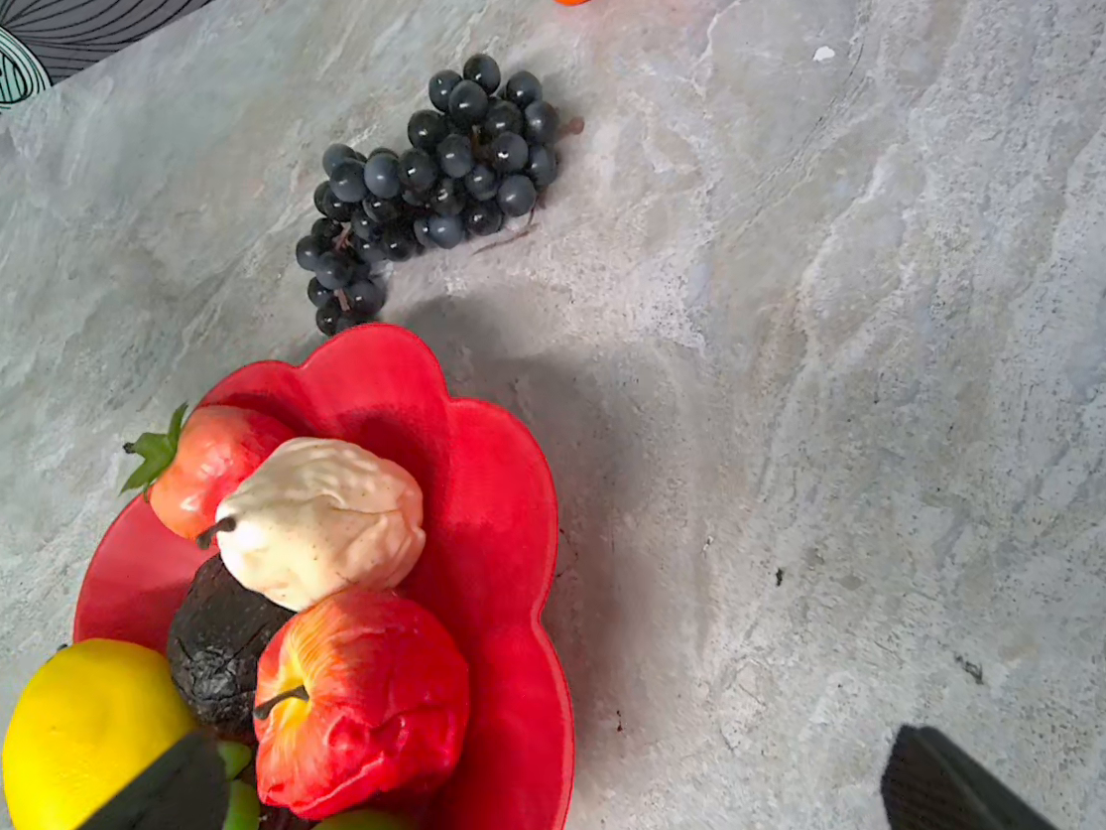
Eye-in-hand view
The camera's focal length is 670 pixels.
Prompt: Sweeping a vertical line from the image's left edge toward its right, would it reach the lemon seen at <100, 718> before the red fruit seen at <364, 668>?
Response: yes

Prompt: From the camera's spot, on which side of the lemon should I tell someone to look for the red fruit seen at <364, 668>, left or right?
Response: right

